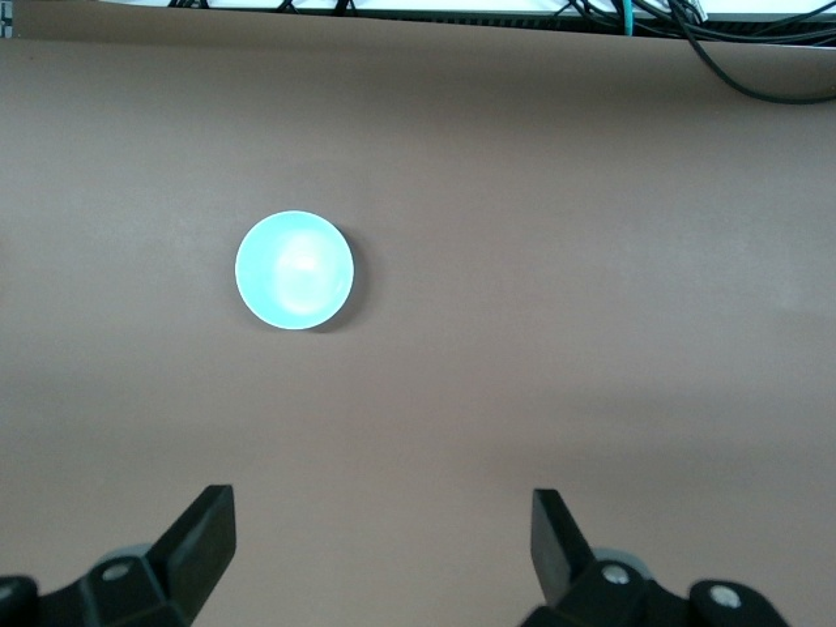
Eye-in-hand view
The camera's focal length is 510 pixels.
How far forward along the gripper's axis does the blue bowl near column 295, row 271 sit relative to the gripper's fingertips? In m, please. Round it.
0.40
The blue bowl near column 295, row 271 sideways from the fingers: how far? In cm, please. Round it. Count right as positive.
-12
